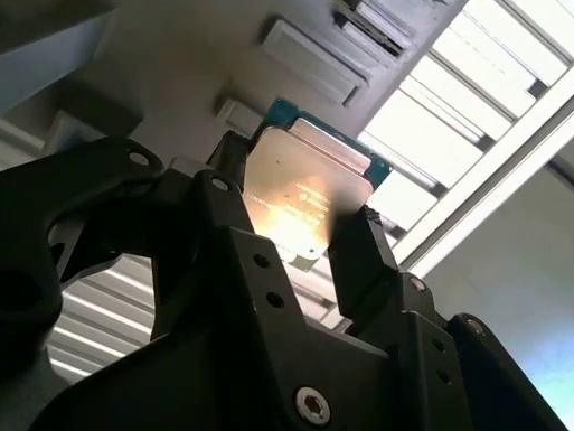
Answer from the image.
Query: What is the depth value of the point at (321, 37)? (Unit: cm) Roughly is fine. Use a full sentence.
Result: The point at (321, 37) has a depth from the camera of 22 cm.
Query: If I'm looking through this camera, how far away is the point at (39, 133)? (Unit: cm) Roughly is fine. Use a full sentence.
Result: Measured from the camera, the point at (39, 133) is 25 cm away.
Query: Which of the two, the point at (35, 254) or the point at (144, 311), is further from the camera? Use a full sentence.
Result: Of the point at (35, 254) and the point at (144, 311), the one farther from the camera is the point at (144, 311).
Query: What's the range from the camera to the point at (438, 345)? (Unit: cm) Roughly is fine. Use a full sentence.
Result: The estimated depth of the point at (438, 345) from the camera is 9 cm.
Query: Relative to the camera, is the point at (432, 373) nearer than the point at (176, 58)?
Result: yes
